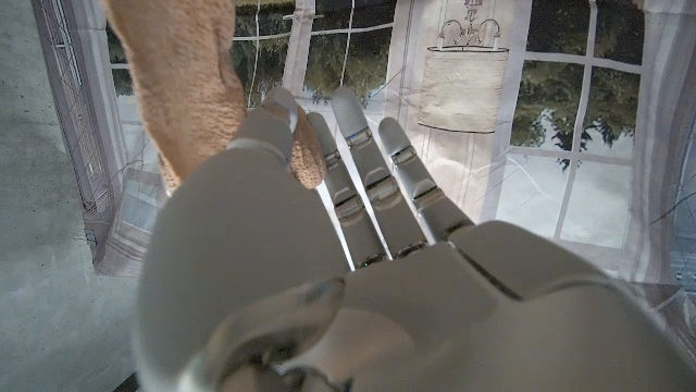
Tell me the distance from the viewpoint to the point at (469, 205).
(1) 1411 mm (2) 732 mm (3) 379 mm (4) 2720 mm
(3)
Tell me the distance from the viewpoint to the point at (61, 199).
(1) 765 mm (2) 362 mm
(1)
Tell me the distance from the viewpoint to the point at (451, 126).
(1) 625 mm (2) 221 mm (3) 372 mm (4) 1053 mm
(3)
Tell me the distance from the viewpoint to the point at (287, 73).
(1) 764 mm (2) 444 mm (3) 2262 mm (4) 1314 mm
(2)
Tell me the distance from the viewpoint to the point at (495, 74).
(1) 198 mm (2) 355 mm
(2)
